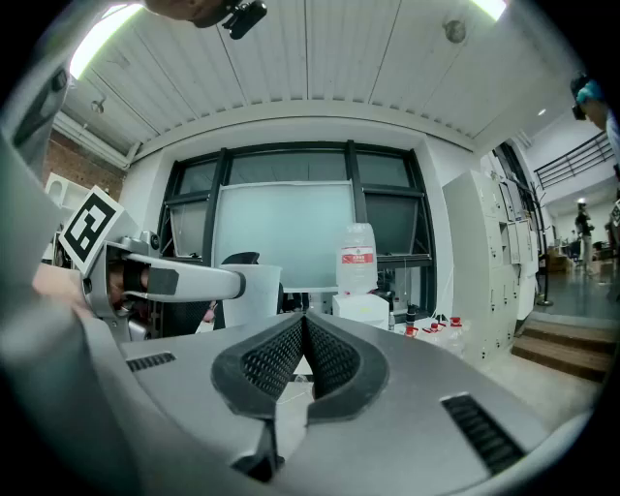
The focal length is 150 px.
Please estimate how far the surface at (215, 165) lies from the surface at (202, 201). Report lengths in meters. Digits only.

0.6

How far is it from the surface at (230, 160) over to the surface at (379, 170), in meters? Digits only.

2.0

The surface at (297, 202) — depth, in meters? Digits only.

1.6

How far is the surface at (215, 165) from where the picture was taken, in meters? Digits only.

1.7

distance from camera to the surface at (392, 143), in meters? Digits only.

1.5

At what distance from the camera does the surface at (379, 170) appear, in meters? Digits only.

1.7

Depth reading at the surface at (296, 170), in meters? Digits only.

1.7

